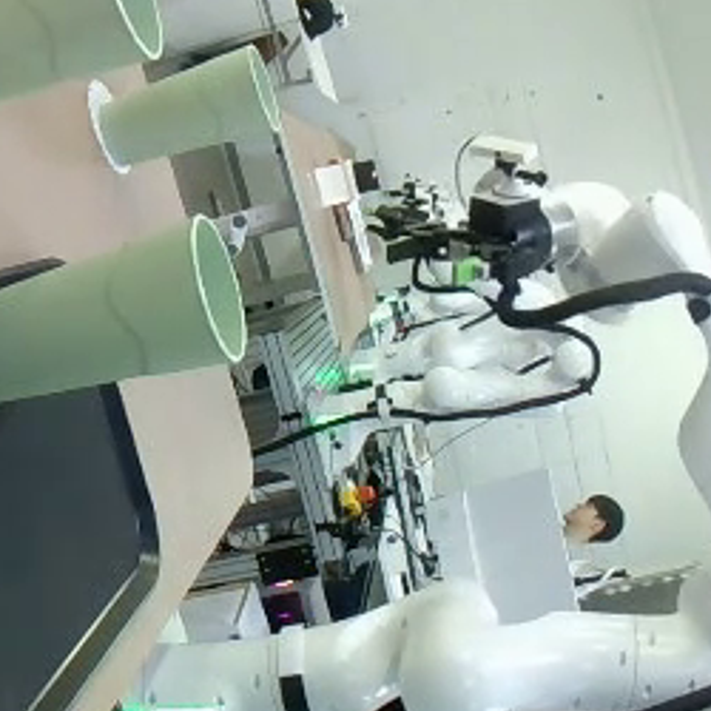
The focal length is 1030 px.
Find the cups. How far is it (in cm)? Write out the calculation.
Position in the image: (98, 314)
Edge pixels: (89, 259), (108, 382)
Size in pixels = sqrt((108 - 89)**2 + (382 - 259)**2) = 124 px
Real size ~ 7.1 cm
Distance = focal length * real size / size in pixels = 1030 * 7.1 / 124 = 59.0 cm
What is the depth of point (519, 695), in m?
0.995
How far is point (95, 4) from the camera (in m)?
0.510
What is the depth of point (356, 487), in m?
2.676
